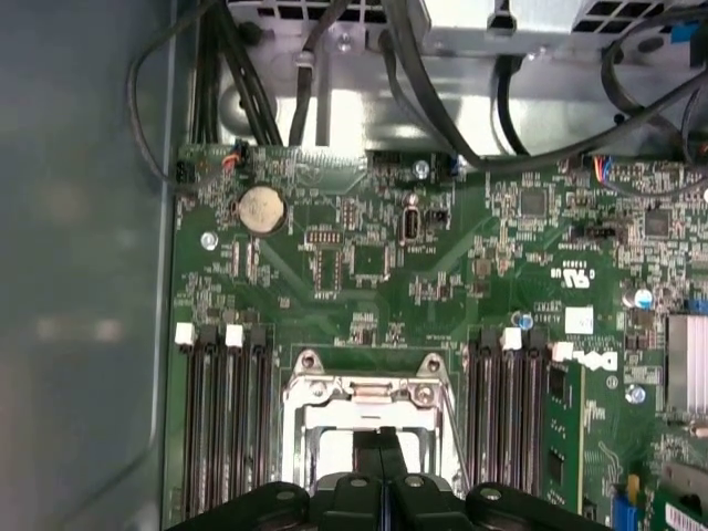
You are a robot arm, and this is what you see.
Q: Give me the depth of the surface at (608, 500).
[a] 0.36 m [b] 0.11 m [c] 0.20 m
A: c
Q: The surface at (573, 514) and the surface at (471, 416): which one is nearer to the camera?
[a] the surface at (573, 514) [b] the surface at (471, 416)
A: a
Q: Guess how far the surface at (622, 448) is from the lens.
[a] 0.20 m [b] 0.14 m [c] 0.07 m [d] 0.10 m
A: a
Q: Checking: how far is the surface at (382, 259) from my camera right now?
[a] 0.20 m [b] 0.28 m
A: a
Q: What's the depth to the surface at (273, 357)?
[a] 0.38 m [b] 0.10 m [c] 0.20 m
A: c
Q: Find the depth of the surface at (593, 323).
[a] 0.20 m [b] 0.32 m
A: a
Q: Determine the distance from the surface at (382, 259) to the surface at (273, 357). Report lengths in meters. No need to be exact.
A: 0.07 m
